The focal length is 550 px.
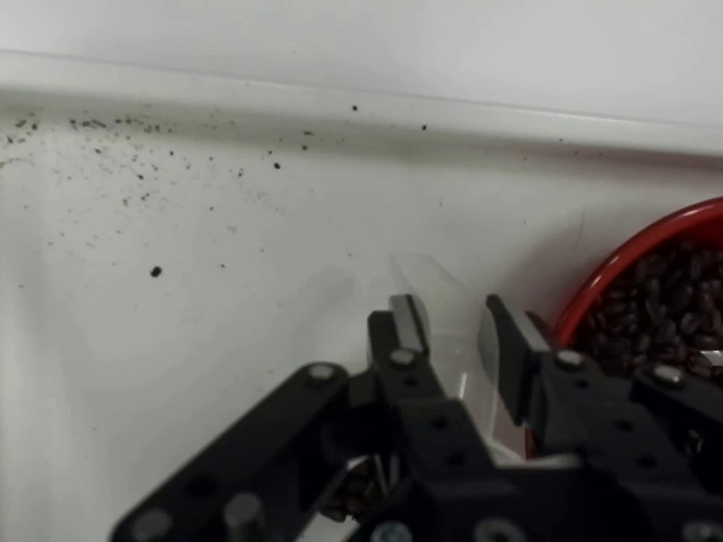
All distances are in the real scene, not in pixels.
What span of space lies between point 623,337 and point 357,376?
142 millimetres

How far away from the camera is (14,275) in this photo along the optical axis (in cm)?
20.8

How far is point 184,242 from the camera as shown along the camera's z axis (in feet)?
0.710

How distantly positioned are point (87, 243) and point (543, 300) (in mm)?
190

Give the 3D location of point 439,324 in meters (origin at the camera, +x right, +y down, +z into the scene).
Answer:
(0.033, 0.023, 0.239)

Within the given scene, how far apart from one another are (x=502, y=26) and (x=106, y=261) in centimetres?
18.5

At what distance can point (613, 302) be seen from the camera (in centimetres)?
22.1

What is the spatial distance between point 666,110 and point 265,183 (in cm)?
17.7

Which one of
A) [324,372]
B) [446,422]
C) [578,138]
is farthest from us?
[578,138]

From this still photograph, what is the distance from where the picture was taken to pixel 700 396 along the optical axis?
11.6cm

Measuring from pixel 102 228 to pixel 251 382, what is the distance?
0.280 feet

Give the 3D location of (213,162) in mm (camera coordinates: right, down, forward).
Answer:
(-58, -42, 213)

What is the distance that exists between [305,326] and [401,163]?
0.078m

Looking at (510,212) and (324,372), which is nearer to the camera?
(324,372)

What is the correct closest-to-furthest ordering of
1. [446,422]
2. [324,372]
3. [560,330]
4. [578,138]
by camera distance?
[446,422]
[324,372]
[560,330]
[578,138]

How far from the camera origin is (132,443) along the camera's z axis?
22.6 cm

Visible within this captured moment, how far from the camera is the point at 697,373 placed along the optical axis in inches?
9.23

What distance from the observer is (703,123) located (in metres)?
0.248

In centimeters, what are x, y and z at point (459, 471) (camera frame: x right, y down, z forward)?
(1.5, 3.2, 8.7)

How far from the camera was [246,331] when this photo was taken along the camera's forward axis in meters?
0.226

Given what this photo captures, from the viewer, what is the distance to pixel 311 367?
12.1cm

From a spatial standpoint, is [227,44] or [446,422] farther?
[227,44]
